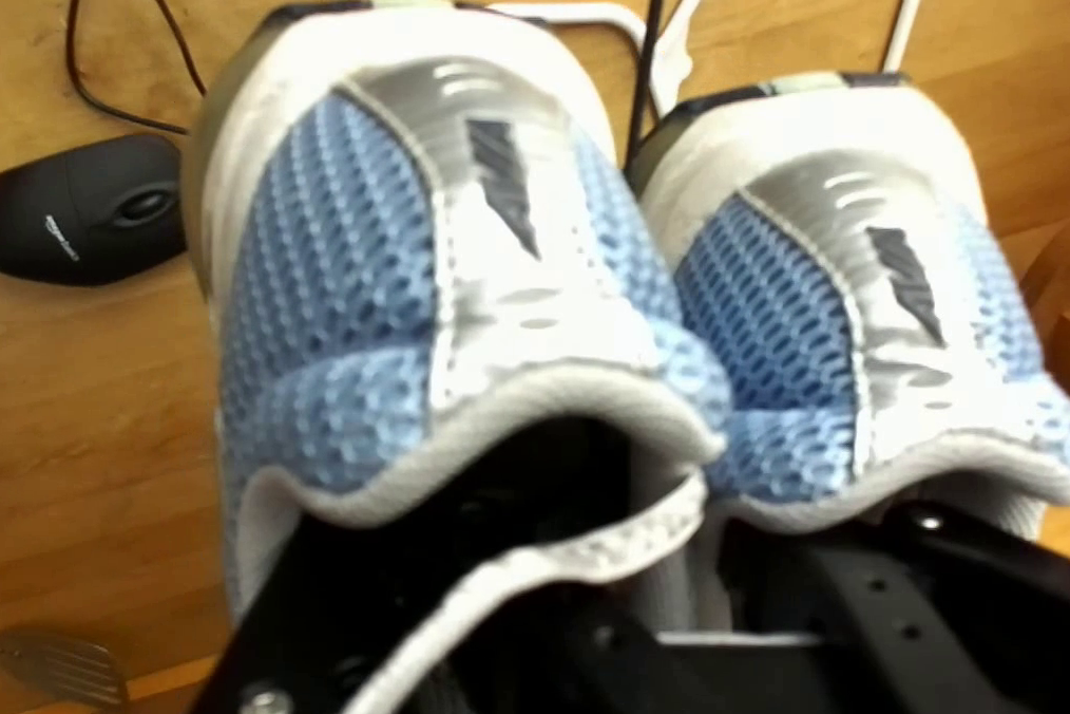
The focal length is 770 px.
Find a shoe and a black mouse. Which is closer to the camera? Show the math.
Shoe: pixel (805, 175), depth: about 14.1 cm
Black mouse: pixel (70, 218), depth: about 34.0 cm
Compare the depths: 14.1 < 34.0
Closer to the camera: shoe
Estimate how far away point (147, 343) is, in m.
0.407
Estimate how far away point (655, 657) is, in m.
0.082
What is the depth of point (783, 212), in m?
0.139
